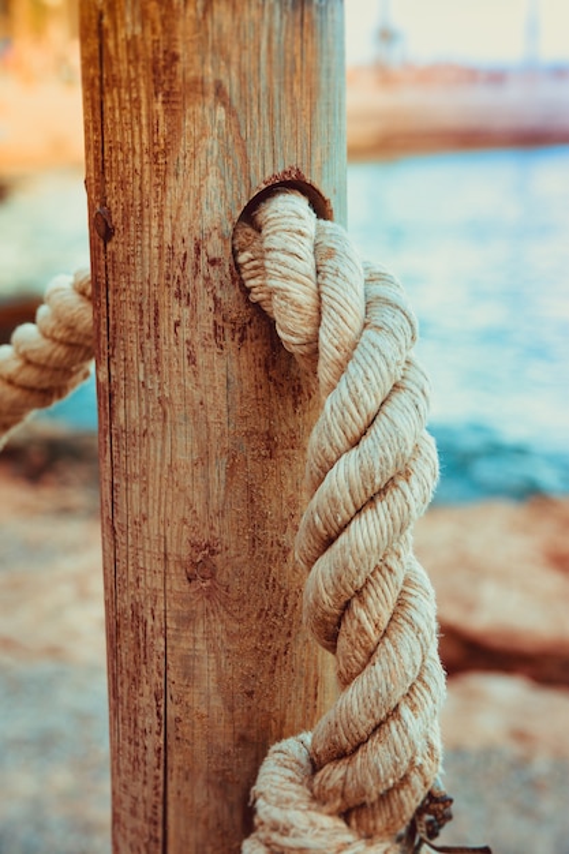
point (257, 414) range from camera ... 22.3 inches
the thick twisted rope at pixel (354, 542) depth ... 19.8 inches
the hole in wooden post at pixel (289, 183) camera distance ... 21.9 inches
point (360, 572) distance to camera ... 19.9 inches
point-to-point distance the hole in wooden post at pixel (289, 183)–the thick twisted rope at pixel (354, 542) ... 5.9 inches
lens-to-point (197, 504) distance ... 22.4 inches
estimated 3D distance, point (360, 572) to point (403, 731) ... 2.3 inches
